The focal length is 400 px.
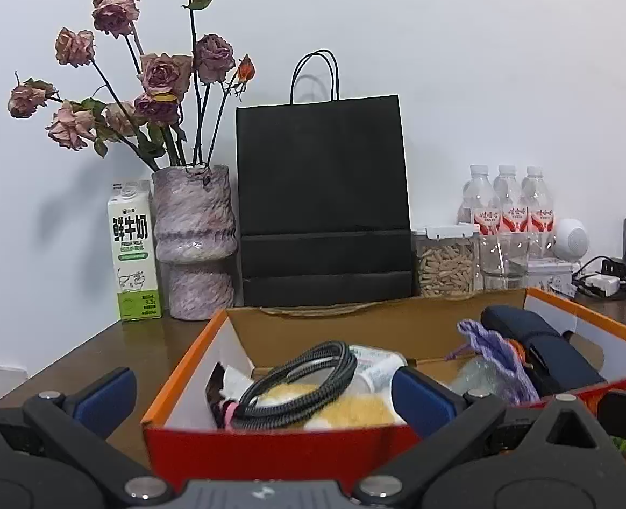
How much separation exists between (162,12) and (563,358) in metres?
0.832

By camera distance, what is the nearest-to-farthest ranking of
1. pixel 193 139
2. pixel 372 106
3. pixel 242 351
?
1. pixel 242 351
2. pixel 372 106
3. pixel 193 139

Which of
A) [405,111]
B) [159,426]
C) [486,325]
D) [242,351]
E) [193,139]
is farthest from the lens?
[405,111]

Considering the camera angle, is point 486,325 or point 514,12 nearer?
point 486,325

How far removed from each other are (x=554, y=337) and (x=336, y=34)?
24.37 inches

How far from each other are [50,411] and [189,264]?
53.7cm

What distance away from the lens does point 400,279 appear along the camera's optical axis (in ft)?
1.934

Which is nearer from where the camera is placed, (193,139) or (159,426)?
(159,426)

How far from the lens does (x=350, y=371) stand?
225 mm

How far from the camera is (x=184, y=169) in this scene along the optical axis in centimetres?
56.5

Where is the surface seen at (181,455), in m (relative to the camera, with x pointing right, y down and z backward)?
(-0.058, 0.092, -0.160)

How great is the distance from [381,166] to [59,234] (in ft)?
2.085

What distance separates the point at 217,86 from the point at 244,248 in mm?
310

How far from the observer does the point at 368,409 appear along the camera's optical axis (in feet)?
0.661

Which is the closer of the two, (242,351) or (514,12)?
(242,351)

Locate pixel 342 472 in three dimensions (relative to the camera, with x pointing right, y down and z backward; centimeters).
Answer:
(1.6, 9.8, -16.3)

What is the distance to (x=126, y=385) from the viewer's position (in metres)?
0.122

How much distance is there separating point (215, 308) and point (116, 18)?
45.3 centimetres

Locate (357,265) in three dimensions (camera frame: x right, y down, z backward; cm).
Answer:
(6.6, 1.6, -59.2)

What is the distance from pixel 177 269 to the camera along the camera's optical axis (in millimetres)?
600

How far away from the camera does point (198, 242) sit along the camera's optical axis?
1.912 feet

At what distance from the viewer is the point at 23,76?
66.3cm

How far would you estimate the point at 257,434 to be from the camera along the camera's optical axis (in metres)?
0.159
